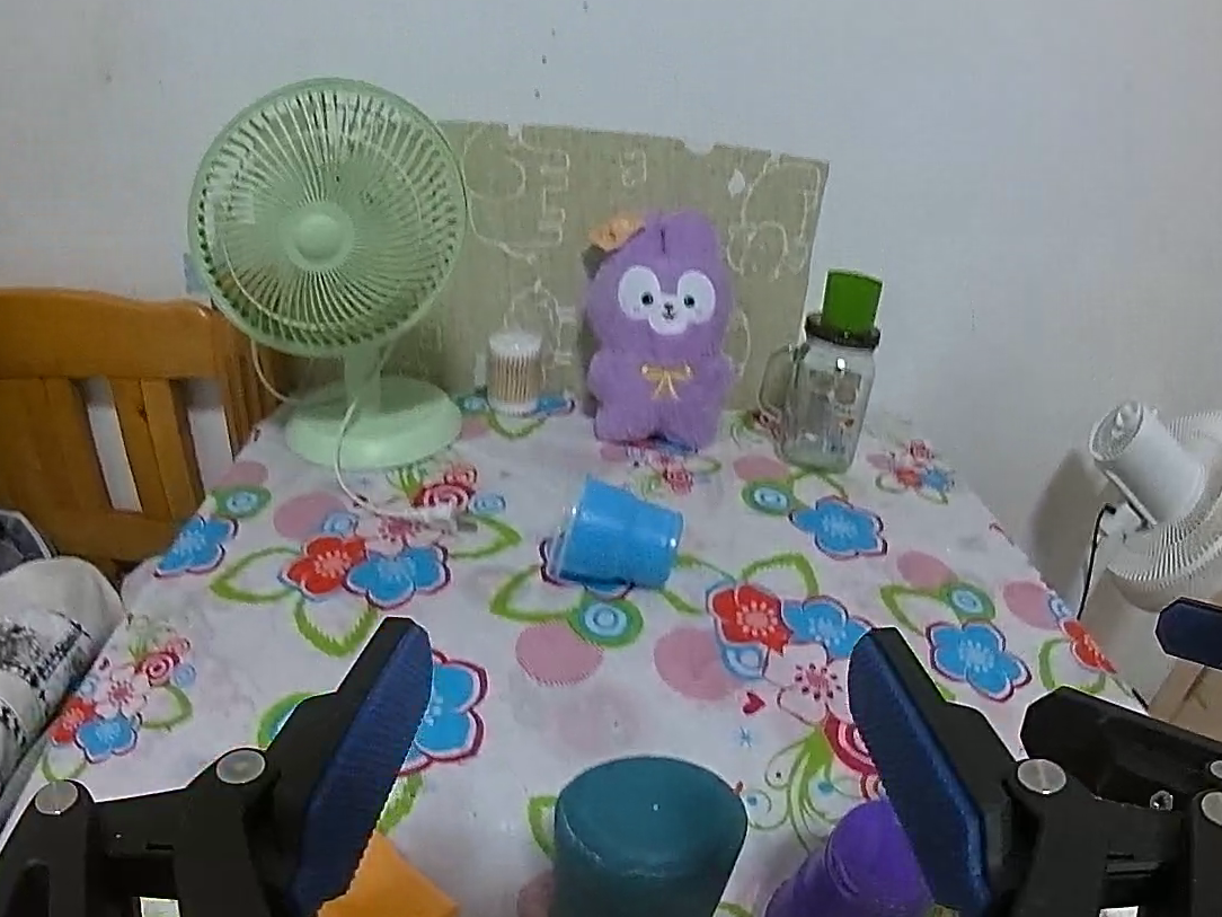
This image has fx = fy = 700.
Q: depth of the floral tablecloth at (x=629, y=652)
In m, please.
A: 0.414
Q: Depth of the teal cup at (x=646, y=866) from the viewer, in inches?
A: 7.3
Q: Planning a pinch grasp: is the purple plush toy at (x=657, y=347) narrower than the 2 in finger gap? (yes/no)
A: No.
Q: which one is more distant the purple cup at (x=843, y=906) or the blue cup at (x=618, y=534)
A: blue cup
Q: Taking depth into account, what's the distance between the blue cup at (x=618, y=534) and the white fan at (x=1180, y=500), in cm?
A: 72.4
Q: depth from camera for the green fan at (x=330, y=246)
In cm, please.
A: 43.9
